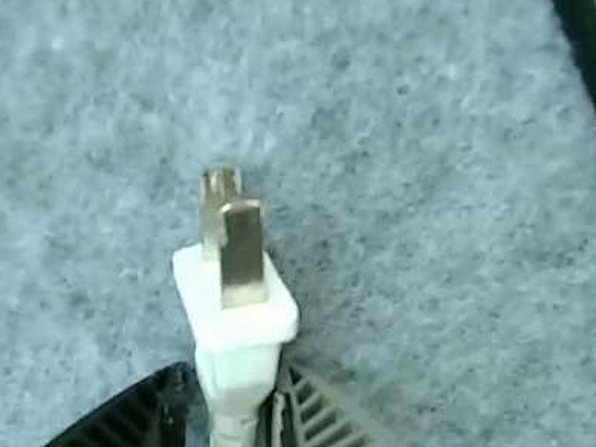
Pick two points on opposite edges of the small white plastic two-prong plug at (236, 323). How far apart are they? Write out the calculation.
True size ≈ 1.5 cm
Edges: (193, 332), (296, 311)
Size in the image = sqrt((296 - 193)^2 + (332 - 311)^2) = 105 px
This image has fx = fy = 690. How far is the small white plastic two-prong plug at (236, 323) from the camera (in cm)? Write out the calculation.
Depth = focal length * true size / size in the image = 690 * 1.5 / 105 = 9.9 cm
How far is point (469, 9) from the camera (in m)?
0.10
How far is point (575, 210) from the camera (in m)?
0.12
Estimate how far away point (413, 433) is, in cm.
13.6
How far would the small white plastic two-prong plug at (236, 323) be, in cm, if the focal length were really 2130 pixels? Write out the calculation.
Depth = focal length * true size / size in the image = 2130 * 1.5 / 105 = 30.4 cm
